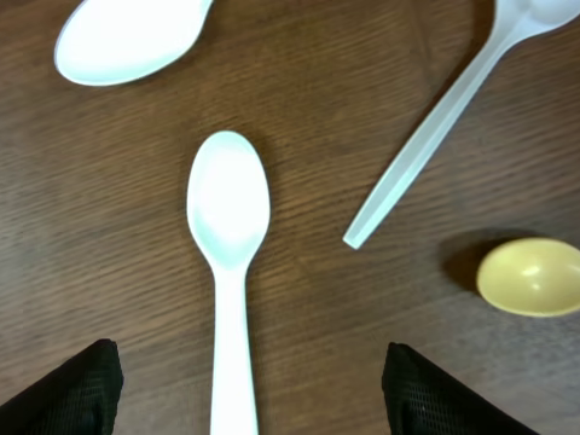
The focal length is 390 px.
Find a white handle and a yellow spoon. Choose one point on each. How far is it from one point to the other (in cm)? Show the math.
White handle: at (412, 158), depth ≈ 16.3 cm
Yellow spoon: at (540, 279), depth ≈ 15.8 cm
Offset across the image ≈ 7.1 cm
Depth offset = 16.3 − 15.8 = 0.5 cm
Total distance = √(offset across the image² + depth offset²) = √(7.1² + 0.5²) = 7.1 cm
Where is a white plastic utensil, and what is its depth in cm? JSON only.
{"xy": [522, 28], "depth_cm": 15.4}
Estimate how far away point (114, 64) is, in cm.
15.5
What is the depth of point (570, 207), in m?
0.17
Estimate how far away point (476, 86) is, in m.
0.16
